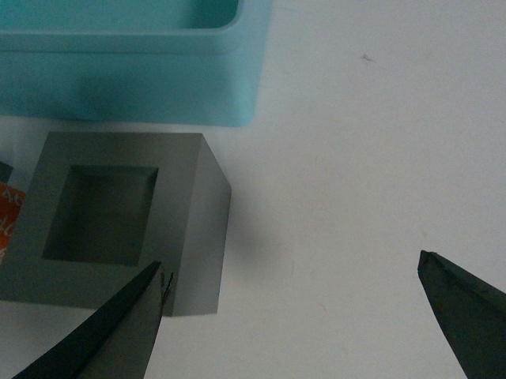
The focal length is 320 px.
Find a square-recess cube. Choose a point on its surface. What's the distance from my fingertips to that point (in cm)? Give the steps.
Where the fingertips would meet: pixel (278, 263), depth ≈ 10.0 cm
Square-recess cube: pixel (119, 222), depth ≈ 16.7 cm
Forward = object depth − fingertip depth = 16.7 − 10.0 = 6.7 cm
Right of the fingertips ≈ -7.9 cm
Down from the fingertips ≈ -0.7 cm
Total distance = √(forward² + right² + down²) = √(6.7² + (-7.9)² + (-0.7)²) = 10.4 cm
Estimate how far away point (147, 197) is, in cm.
16.9
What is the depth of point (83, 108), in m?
0.259
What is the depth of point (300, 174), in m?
0.240
